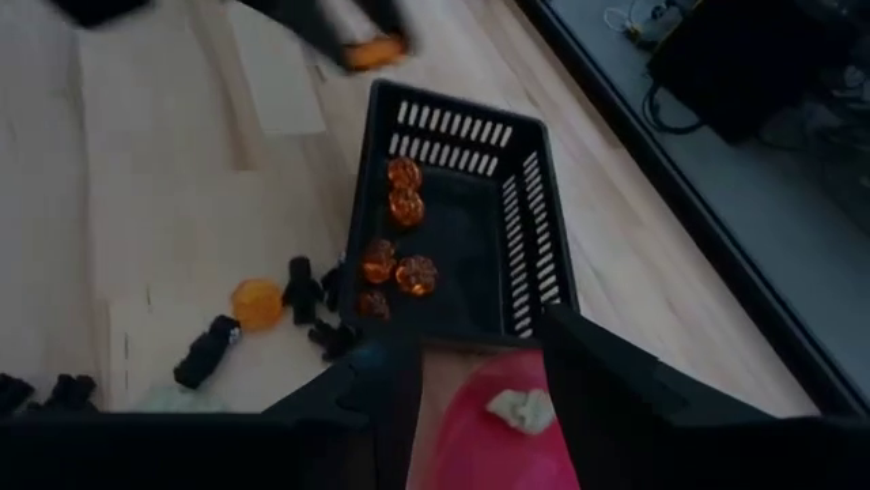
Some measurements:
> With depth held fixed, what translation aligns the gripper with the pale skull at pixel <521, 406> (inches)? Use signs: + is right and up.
[1.1, -3.6]
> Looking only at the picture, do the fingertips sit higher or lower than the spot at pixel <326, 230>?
lower
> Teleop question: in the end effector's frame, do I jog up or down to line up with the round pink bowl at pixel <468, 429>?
down
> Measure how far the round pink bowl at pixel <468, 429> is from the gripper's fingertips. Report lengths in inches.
4.9
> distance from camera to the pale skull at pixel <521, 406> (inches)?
8.4
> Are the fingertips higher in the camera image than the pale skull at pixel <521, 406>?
yes
